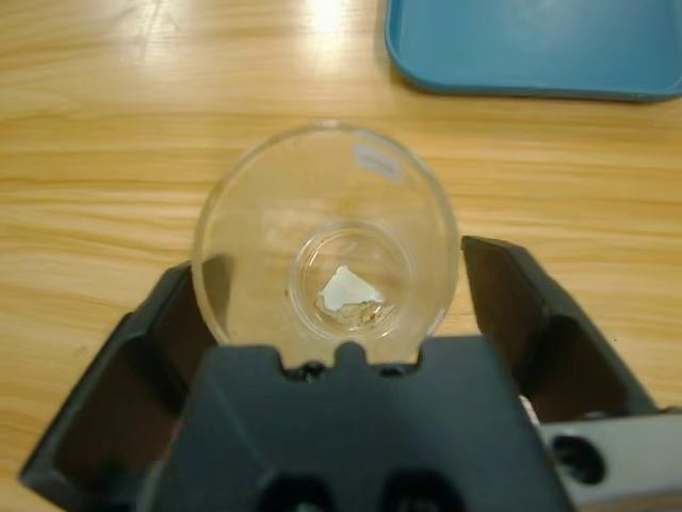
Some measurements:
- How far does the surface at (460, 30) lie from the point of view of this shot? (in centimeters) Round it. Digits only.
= 18
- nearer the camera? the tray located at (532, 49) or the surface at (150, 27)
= tray located at (532, 49)
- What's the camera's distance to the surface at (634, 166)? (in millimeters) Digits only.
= 156
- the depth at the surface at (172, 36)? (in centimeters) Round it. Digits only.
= 20
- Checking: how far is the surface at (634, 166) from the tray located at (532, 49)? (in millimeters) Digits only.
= 82
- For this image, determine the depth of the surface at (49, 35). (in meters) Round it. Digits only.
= 0.22
